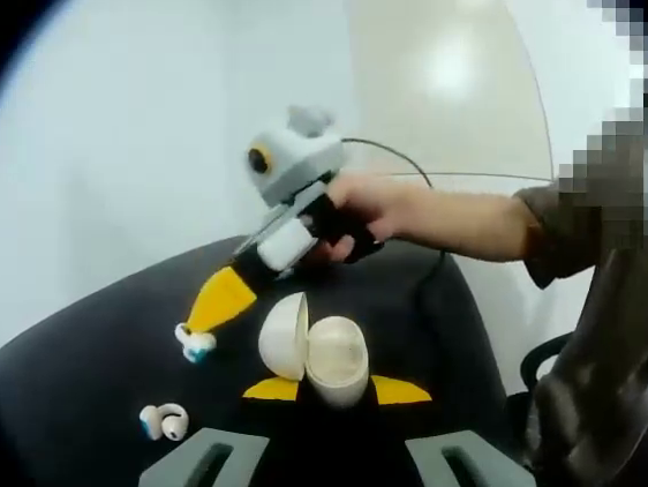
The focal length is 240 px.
Which one is more distant from the lens: the spot at [251, 256] or the loose white earphone at pixel [164, 421]?
Answer: spot at [251, 256]
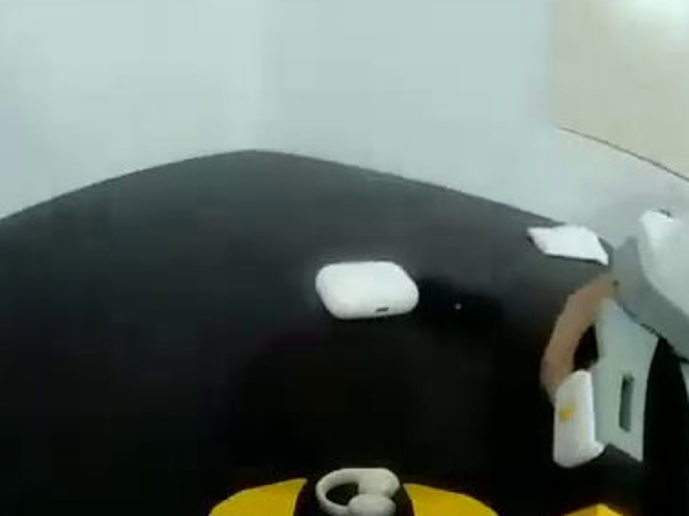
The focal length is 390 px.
Which one is more distant from the lens: the closed white case at pixel [369, 290] or the pale wall at pixel [308, 2]?
Answer: pale wall
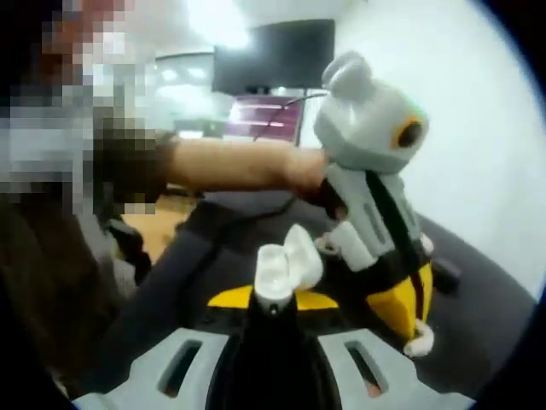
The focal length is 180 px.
Which one is more distant from the lens: the open charging case at pixel [287, 261] or the spot at [167, 156]?
Answer: spot at [167, 156]
